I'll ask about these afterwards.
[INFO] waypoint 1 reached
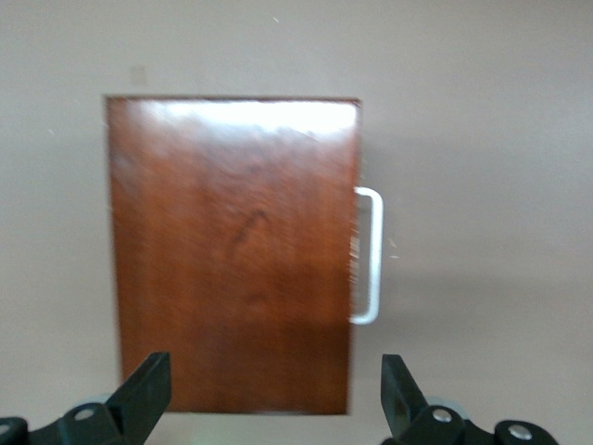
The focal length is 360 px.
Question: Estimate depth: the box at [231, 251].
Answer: 37.6 cm

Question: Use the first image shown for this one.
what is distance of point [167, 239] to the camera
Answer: 37.4 cm

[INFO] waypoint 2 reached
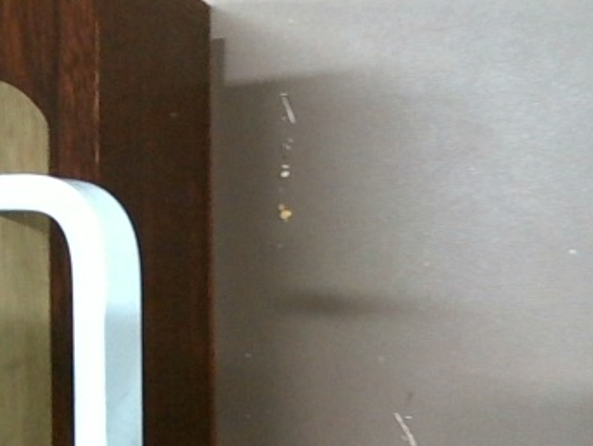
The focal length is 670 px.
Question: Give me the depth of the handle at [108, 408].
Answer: 13.3 cm

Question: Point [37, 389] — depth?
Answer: 16.4 cm

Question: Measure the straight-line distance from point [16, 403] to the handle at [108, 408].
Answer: 3.8 cm

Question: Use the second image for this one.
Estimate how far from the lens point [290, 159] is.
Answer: 28.5 cm

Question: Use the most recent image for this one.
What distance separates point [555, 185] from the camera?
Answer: 24.1 cm

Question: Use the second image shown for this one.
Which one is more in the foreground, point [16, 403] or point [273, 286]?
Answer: point [16, 403]

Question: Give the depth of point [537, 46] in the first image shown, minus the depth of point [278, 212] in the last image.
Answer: 25.3 cm

